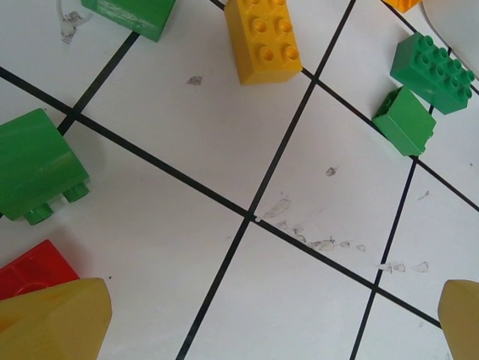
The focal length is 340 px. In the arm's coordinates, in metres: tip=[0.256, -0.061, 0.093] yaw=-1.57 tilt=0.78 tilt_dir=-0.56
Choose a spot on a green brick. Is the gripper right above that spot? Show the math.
Green brick: pixel (422, 67)
Going straight down, the gripper lands at: (194, 268)
Gap right in the picture ≈ 0.152 m
Gap up in the picture ≈ 0.132 m
Picture right, in the arm's axes = (cos(yaw), sin(yaw)) = (cos(-1.57), sin(-1.57)) = (0.001, -1.000)
Picture up, in the arm's axes = (-sin(yaw), cos(yaw)) = (1.000, 0.001)
Move = gap right × picture right + gap up × picture up = 0.152 × (0.001, -1.000) + 0.132 × (1.000, 0.001) = (0.132, -0.152) m
Goal = tip + move = (0.256, -0.061) + (0.132, -0.152) = (0.388, -0.213) m
Length of the move = √(0.132² + (-0.152)²) = 0.201 m
Lined up (within 0.02 m)? 0.201 ≥ 0.02, so no
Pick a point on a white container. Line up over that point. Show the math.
White container: pixel (476, 10)
Going straight down, the gripper lands at: (194, 268)
Gap right in the picture ≈ 0.187 m
Gap up in the picture ≈ 0.176 m
Picture right, in the arm's axes = (cos(yaw), sin(yaw)) = (cos(-1.57), sin(-1.57)) = (0.001, -1.000)
Picture up, in the arm's axes = (-sin(yaw), cos(yaw)) = (1.000, 0.001)
Move = gap right × picture right + gap up × picture up = 0.187 × (0.001, -1.000) + 0.176 × (1.000, 0.001) = (0.176, -0.187) m
Goal = tip + move = (0.256, -0.061) + (0.176, -0.187) = (0.432, -0.248) m
Length of the move = √(0.176² + (-0.187)²) = 0.257 m
Lined up before moving (within 0.02 m)? 0.257 ≥ 0.02, so no
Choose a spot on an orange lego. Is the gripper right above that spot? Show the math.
Orange lego: pixel (260, 29)
Going straight down, the gripper lands at: (194, 268)
Gap right in the picture ≈ 0.026 m
Gap up in the picture ≈ 0.127 m
Picture right, in the arm's axes = (cos(yaw), sin(yaw)) = (cos(-1.57), sin(-1.57)) = (0.001, -1.000)
Picture up, in the arm's axes = (-sin(yaw), cos(yaw)) = (1.000, 0.001)
Move = gap right × picture right + gap up × picture up = 0.026 × (0.001, -1.000) + 0.127 × (1.000, 0.001) = (0.127, -0.026) m
Goal = tip + move = (0.256, -0.061) + (0.127, -0.026) = (0.383, -0.087) m
Length of the move = √(0.127² + (-0.026)²) = 0.130 m
Lined up (within 0.02 m)? 0.130 ≥ 0.02, so no
